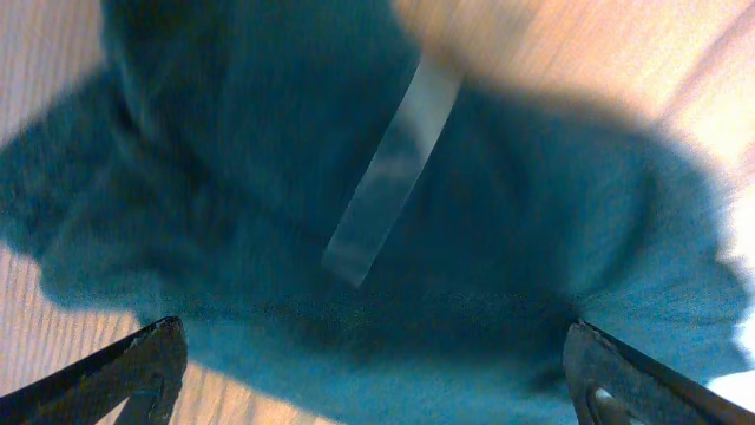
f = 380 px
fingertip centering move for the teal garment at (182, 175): left 70 mm and up 25 mm
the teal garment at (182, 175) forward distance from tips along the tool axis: 59 mm
